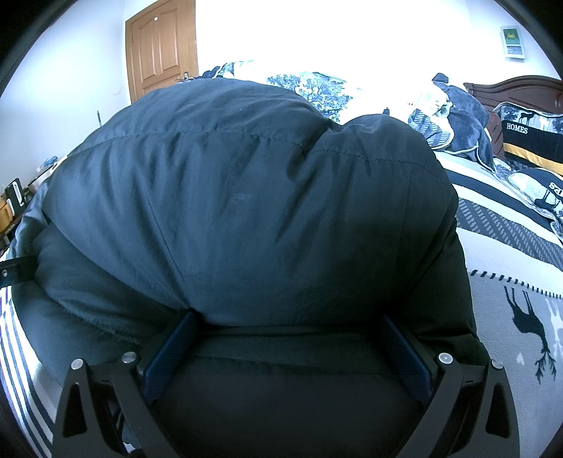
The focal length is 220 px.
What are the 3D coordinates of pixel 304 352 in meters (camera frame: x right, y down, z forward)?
(0.008, 0.044, 0.084)

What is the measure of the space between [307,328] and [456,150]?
68.0 cm

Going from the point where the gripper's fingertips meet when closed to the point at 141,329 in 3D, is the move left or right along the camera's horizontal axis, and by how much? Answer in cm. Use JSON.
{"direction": "left", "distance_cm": 7.3}

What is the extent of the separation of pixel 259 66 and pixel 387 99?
499 millimetres

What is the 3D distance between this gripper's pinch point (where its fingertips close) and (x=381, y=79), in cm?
73.9

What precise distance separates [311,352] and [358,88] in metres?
0.693

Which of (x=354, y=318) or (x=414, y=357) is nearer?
(x=414, y=357)

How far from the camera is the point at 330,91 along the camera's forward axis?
0.524 m

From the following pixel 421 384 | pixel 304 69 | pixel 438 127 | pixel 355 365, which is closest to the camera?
pixel 421 384

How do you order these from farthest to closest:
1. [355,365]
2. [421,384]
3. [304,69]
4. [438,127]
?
[304,69] > [438,127] > [355,365] > [421,384]

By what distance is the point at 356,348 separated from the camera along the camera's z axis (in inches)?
3.39

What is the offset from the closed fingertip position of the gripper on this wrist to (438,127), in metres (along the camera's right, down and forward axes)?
(0.423, -0.368, 0.282)

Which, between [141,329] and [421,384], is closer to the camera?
[421,384]

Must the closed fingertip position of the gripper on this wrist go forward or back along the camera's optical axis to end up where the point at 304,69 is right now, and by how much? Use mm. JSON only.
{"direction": "forward", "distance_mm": 406}

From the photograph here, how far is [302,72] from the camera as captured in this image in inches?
21.04

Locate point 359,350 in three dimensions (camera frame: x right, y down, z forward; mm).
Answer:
(33, 46, 85)

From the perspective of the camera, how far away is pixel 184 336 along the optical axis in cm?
8.3

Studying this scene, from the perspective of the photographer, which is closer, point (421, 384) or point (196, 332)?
point (421, 384)

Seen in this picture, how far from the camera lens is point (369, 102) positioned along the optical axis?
1.597 feet

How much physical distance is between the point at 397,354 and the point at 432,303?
0.027 m

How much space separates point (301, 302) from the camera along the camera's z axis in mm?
86

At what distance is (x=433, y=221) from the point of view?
75 millimetres

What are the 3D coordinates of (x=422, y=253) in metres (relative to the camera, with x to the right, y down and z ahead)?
(0.058, 0.002, 0.078)

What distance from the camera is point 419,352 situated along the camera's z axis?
0.060m

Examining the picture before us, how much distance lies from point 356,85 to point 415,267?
657mm

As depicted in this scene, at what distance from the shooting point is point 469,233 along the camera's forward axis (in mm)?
184
